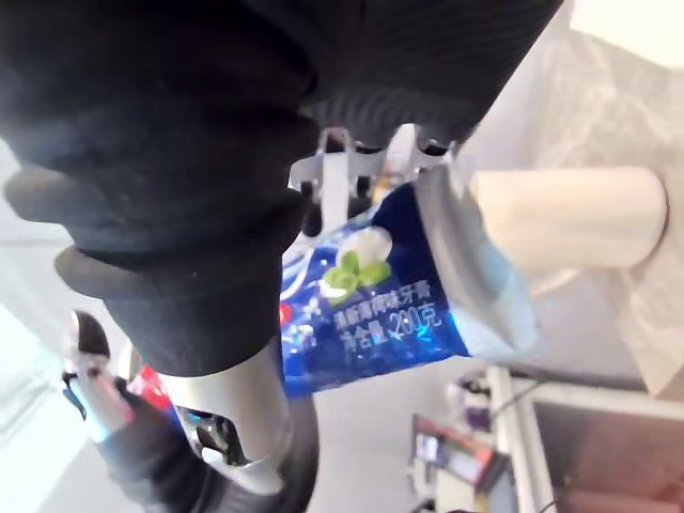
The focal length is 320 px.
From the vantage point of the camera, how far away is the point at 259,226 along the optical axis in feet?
0.247

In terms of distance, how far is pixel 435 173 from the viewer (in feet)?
0.480

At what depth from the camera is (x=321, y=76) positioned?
2.79 inches

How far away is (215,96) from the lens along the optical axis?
0.175ft

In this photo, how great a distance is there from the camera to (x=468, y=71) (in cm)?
7.7

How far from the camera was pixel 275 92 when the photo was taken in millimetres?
62

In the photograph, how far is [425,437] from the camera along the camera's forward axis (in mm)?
958

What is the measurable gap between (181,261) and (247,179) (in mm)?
27

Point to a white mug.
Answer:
(568, 219)

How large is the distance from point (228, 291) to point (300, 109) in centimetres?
5.7

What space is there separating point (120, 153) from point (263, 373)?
0.093 metres

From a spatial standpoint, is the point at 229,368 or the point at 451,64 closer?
the point at 451,64

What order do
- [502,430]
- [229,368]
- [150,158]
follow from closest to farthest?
[150,158] → [229,368] → [502,430]

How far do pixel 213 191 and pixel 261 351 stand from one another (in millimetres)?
69

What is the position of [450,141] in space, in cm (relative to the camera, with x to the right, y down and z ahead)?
(3.8, -4.1, 10.8)

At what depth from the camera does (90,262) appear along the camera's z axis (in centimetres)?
6.9

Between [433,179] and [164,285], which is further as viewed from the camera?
[433,179]

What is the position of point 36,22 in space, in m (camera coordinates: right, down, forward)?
(-0.043, -0.035, 0.045)
